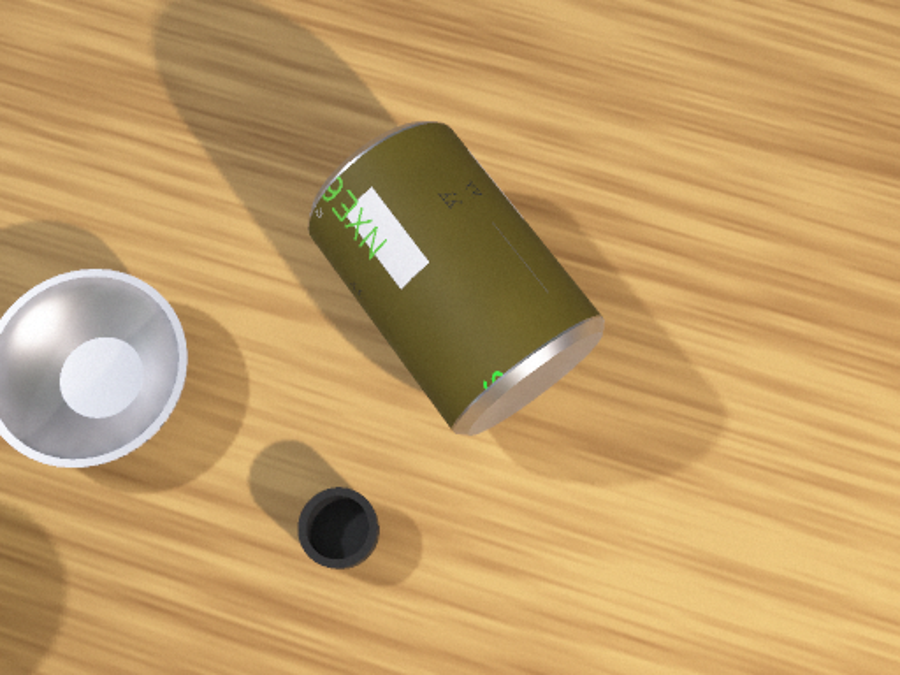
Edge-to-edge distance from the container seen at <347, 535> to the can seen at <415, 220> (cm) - 4 cm
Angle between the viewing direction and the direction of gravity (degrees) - 16°
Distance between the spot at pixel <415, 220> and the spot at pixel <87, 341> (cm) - 16 cm
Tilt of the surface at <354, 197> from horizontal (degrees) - 30°
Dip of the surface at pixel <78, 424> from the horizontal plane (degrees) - 29°
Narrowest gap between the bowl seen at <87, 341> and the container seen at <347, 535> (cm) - 7 cm
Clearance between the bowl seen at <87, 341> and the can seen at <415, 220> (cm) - 6 cm
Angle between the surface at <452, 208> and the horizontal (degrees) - 13°
